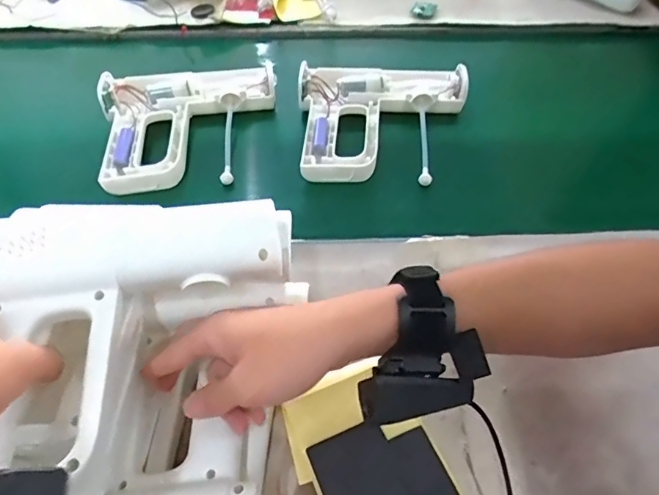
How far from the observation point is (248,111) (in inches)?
24.66

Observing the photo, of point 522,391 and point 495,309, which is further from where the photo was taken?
point 522,391

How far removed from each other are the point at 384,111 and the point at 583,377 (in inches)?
15.00

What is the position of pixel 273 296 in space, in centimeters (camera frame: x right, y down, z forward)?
(-4.3, 3.7, 36.8)

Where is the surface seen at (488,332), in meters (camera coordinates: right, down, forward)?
(0.108, 0.058, 0.329)

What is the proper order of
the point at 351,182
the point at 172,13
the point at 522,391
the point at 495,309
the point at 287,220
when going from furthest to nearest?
the point at 172,13, the point at 351,182, the point at 522,391, the point at 287,220, the point at 495,309

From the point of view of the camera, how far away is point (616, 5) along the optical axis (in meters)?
0.72

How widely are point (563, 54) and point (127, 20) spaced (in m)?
0.68

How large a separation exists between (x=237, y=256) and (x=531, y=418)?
0.27 m

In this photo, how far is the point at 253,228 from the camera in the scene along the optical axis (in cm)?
33.5

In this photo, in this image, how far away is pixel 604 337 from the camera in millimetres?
327

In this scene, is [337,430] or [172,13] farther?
[172,13]

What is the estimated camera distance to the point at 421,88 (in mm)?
606

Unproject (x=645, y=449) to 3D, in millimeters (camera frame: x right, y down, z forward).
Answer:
(251, 161, 384)

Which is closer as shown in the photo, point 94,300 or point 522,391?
point 94,300

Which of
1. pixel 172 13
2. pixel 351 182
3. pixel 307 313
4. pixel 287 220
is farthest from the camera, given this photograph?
pixel 172 13

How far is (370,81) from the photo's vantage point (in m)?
0.61

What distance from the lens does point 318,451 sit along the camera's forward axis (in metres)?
0.37

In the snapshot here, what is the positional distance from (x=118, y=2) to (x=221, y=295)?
633 millimetres

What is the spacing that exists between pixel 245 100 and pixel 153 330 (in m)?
0.34

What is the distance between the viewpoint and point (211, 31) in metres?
0.72

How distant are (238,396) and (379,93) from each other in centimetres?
45.1

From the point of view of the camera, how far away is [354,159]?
21.59 inches
